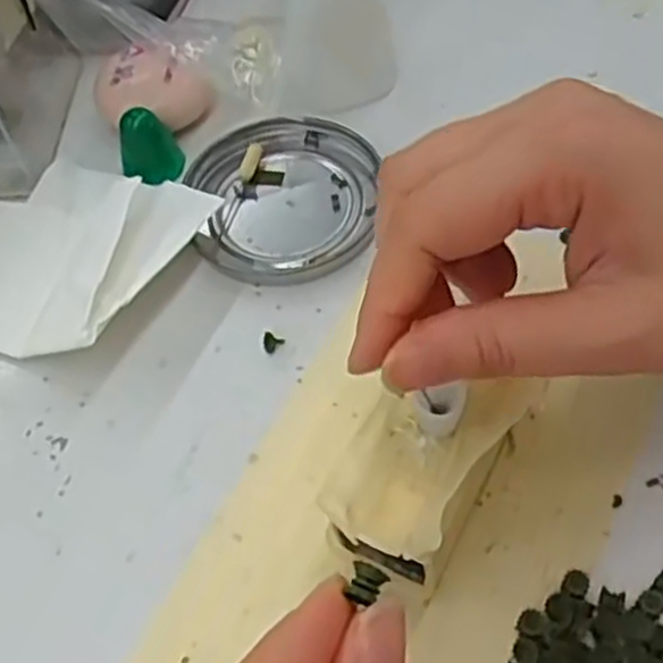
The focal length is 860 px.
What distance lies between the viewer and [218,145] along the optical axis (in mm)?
354

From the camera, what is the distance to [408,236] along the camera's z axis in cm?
20.7

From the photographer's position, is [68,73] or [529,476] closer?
[529,476]

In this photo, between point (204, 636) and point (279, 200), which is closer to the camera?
point (204, 636)

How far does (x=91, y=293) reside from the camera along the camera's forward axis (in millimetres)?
284

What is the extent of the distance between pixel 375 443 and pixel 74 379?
11.9 centimetres

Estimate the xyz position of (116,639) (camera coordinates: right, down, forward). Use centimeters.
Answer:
(-6.2, 8.9, 25.6)

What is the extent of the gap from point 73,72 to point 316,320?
0.571 ft

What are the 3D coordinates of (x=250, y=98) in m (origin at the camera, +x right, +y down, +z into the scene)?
(-0.033, -0.095, 0.347)

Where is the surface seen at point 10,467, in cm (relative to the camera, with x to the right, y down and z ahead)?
(-10.5, 4.4, 28.9)

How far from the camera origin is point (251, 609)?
0.834 ft

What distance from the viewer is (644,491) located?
26.2 cm

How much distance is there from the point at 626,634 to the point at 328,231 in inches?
6.82

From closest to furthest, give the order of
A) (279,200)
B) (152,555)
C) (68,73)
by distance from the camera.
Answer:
1. (152,555)
2. (279,200)
3. (68,73)

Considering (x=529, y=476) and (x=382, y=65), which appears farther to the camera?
(x=382, y=65)

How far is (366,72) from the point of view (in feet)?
1.146

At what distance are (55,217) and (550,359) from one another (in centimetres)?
21.2

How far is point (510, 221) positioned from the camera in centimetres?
19.8

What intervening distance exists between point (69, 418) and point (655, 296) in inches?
7.71

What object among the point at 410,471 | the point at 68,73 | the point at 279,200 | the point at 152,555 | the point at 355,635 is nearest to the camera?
the point at 355,635

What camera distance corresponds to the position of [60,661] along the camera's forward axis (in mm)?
254

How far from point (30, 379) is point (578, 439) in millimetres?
189

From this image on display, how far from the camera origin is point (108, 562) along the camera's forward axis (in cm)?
26.8
